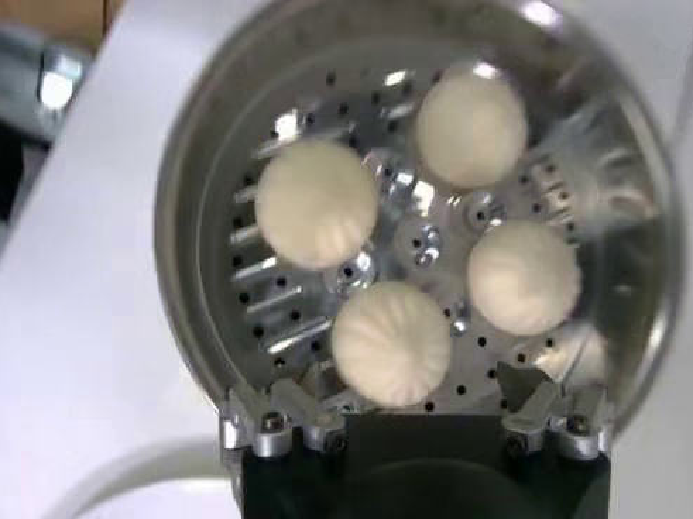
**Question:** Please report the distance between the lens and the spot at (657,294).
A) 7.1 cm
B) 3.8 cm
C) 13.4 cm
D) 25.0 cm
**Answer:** D

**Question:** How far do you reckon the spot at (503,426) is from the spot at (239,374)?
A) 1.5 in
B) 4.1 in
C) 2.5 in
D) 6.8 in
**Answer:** D

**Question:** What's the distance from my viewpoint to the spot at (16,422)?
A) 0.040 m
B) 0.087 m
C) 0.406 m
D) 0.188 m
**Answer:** C

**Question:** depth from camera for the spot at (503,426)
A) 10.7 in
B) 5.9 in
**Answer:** B

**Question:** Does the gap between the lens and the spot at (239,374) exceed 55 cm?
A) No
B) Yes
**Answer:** A

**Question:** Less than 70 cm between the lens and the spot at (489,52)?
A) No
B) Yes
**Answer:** B

